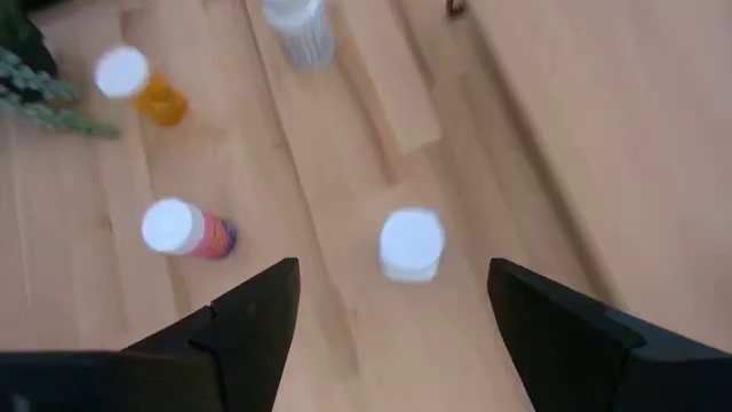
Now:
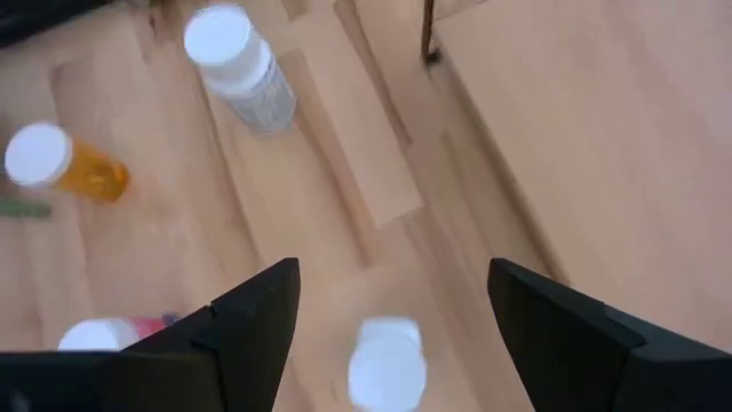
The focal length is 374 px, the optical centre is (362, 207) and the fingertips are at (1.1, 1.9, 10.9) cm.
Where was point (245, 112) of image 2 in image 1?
[293, 47]
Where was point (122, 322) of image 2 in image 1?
[194, 208]
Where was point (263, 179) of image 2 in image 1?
[305, 110]
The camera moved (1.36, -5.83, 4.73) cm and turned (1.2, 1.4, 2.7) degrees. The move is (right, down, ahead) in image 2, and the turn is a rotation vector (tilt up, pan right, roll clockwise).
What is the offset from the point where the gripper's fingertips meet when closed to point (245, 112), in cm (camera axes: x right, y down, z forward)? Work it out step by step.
Same point in image 1: (293, 47)
Lens distortion: small
Corrected for the turn = (293, 47) rotated by (-1.2, -1.4, -2.7) degrees = (277, 59)
Shift in y = 59 − 112 = -53 px
Pixels from centre = 59 − 207 = -148 px
Depth = (focal length × move down − pixels from centre × move ahead) / shift = (374 × (-5.83) − (-148) × 4.73) / (-53) = (-2180.42 − (-700.04)) / (-53) = -1480.38 / (-53) = 27.9 cm
Right of the camera = (x − centre x) × depth / focal length = (245 − 362) × 27.9 / 374 = -8.7 cm
Down from the camera = (y − centre y) × depth / focal length = (112 − 207) × 27.9 / 374 = -7.1 cm
Offset = (right, down, depth) − fingertips = (-8.7, -7.1, 27.9) − (1.1, 1.9, 10.9) = (-9.8, -9.0, 17.0) cm
Is that point where the fingertips would close? no
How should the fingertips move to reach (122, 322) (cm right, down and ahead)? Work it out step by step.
Same point in image 1: (194, 208)
Lens distortion: small
Corrected for the turn = (194, 208) rotated by (-1.2, -1.4, -2.7) degrees = (183, 224)
Shift in y = 224 − 322 = -98 px
Pixels from centre = 224 − 207 = 17 px
Depth = (focal length × move down − pixels from centre × move ahead) / shift = (374 × (-5.83) − 17 × 4.73) / (-98) = (-2180.42 − 80.41) / (-98) = -2260.83 / (-98) = 23.1 cm
Right of the camera ≈ -15.0 cm
Down from the camera ≈ 7.1 cm
Offset = (right, down, depth) − fingertips = (-15.0, 7.1, 23.1) − (1.1, 1.9, 10.9) = (-16.1, 5.2, 12.2) cm
Is that point where the fingertips would close? no
